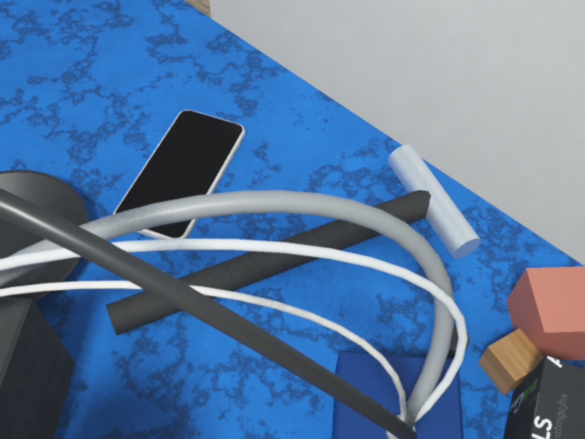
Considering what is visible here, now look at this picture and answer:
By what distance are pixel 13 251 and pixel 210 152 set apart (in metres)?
0.189

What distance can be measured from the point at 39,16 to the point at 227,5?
47.6 cm

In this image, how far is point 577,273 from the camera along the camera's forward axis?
0.469 meters

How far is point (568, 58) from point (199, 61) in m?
0.410

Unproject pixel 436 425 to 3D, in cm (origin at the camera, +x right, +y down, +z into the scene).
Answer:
(9.3, 13.3, 41.1)

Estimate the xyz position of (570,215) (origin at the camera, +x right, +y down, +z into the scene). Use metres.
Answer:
(0.374, -0.006, 0.855)

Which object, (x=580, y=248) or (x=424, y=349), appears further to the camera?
(x=580, y=248)

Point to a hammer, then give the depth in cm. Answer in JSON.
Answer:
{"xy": [327, 235], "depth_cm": 51.7}

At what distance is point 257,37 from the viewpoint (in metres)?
1.122

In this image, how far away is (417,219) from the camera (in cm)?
54.2

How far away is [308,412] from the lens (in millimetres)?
459

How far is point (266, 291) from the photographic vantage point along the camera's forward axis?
0.515 metres

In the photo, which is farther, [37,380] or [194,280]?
[194,280]

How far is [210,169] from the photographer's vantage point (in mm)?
576

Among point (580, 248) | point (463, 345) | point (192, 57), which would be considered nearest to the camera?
point (463, 345)

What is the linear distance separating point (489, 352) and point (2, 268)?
0.332 meters

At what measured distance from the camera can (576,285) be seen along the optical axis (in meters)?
0.463

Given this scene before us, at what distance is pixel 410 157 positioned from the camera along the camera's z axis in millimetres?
563

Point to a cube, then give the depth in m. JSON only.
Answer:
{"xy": [510, 360], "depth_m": 0.453}
